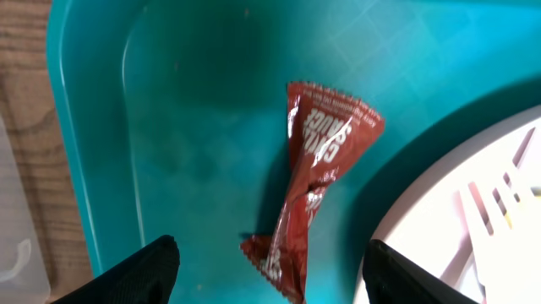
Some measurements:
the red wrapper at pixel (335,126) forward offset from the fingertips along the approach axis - 11 mm
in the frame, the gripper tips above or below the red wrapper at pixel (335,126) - below
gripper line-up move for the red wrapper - right by 21 mm, up by 42 mm
